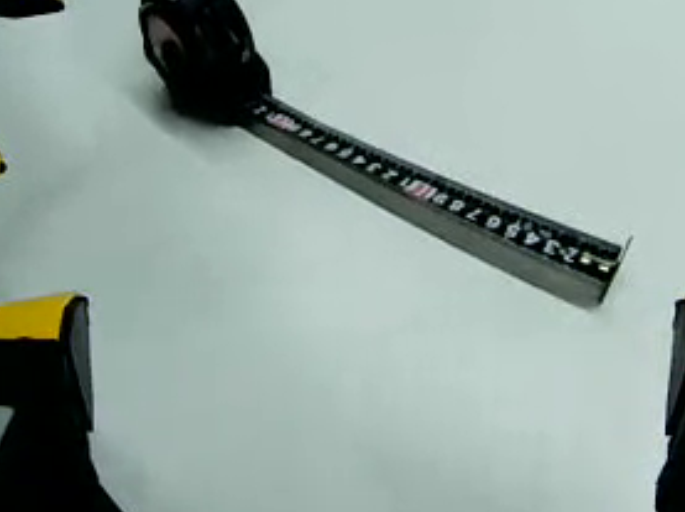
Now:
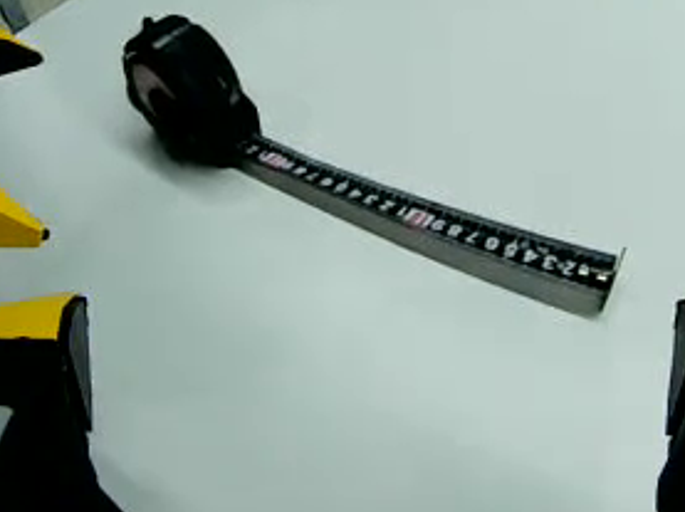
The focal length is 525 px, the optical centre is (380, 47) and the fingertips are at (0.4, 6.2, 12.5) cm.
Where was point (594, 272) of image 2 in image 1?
[596, 261]
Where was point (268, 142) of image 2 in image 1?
[277, 103]
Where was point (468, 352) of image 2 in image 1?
[460, 333]
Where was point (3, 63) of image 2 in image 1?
[25, 7]
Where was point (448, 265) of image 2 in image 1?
[449, 243]
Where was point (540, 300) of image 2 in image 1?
[539, 286]
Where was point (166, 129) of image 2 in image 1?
[175, 83]
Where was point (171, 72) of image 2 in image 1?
[185, 25]
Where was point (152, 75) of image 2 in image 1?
[165, 27]
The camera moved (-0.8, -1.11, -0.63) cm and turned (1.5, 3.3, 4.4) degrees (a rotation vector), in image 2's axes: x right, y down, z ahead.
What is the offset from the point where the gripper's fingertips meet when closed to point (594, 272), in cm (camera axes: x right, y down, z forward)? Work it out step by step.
Match in image 1: (596, 261)
Lens distortion: too large to triangulate
Depth by eye ≈ 20.6 cm
Right of the camera ≈ 9.6 cm
Down from the camera ≈ 10.1 cm
Offset = (right, down, depth) - fingertips = (9.6, 10.1, 20.6) - (0.4, 6.2, 12.5) = (9.2, 3.9, 8.1) cm
Between the fingers? no
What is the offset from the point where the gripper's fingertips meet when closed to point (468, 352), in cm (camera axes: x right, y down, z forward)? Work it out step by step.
Match in image 1: (460, 333)
Lens distortion: too large to triangulate
Depth by eye ≈ 19.7 cm
Right of the camera ≈ 3.8 cm
Down from the camera ≈ 13.1 cm
Offset = (right, down, depth) - fingertips = (3.8, 13.1, 19.7) - (0.4, 6.2, 12.5) = (3.4, 6.9, 7.2) cm
Between the fingers? no
